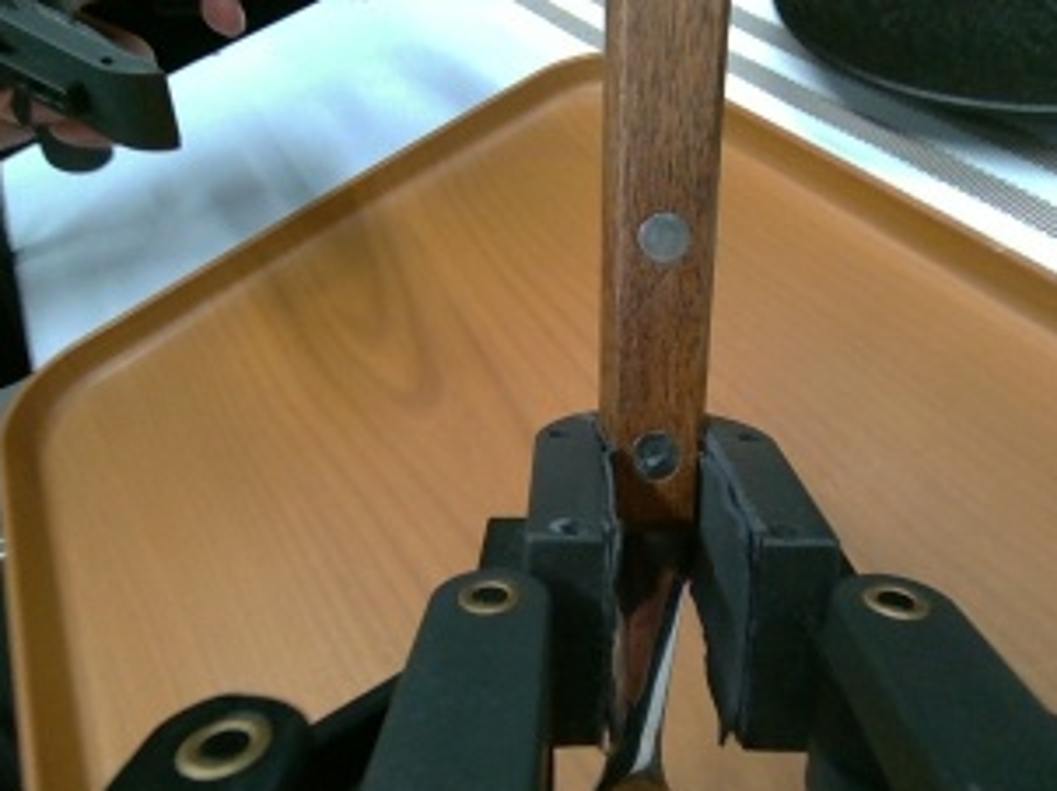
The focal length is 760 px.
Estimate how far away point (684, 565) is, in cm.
9.0
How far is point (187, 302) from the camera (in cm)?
28.1
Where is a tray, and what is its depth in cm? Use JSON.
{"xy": [267, 449], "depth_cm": 23.4}
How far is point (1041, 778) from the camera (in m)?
0.05
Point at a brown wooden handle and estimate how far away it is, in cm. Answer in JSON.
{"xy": [642, 183], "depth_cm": 7.8}
